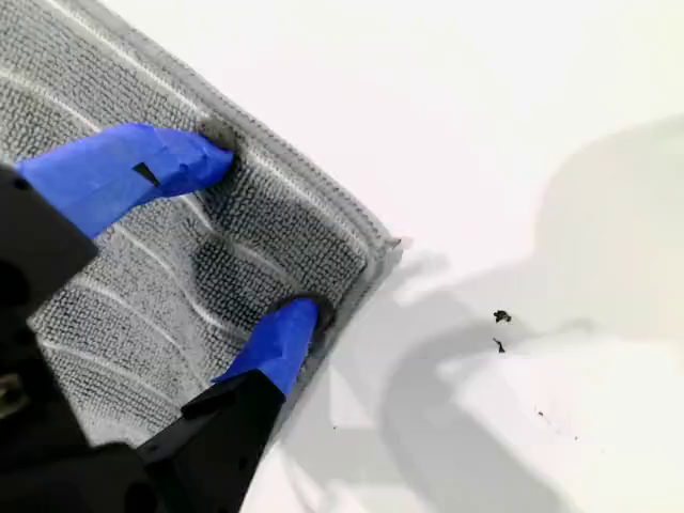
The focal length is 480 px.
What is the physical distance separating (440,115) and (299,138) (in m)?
0.039

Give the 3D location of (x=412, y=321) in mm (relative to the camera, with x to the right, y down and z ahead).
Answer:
(20, 20, 145)

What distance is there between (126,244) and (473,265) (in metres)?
0.104

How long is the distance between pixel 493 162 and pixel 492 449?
9.1 cm

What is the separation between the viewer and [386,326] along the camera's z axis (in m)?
0.148

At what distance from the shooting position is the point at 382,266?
5.49 inches

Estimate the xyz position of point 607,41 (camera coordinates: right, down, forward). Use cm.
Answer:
(5.7, -4.7, 10.6)

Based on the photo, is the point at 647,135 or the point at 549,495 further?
the point at 549,495

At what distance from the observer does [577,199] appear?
12.0cm

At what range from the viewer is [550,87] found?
113mm

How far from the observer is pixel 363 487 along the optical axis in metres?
0.176

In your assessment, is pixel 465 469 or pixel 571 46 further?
pixel 465 469

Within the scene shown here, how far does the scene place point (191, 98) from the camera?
5.13 inches

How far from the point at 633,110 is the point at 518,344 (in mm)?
67

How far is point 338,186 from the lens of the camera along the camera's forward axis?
0.133 m

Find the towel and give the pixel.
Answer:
[129, 278]

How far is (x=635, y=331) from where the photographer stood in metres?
0.127
